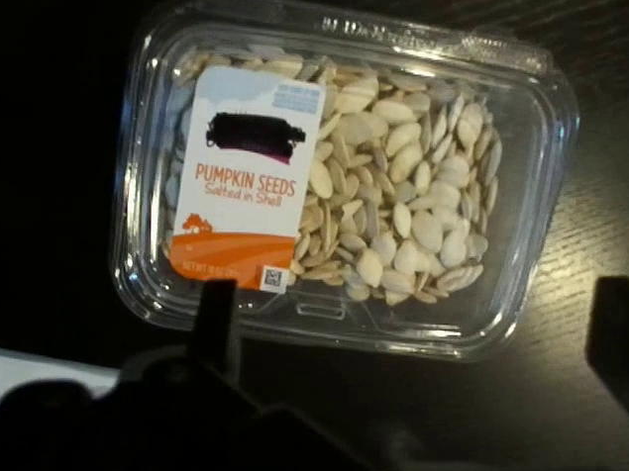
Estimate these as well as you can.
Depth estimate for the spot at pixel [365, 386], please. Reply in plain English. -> The camera is 16.2 inches from the spot at pixel [365, 386].
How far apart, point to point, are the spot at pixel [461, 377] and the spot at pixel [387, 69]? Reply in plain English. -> approx 7.5 inches
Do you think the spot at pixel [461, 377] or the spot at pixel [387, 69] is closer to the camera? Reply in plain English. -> The spot at pixel [387, 69].
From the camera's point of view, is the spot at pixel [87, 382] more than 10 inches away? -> yes
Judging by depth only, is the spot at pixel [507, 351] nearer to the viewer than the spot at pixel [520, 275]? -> no
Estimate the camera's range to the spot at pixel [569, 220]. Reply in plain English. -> It's about 15.5 inches away.
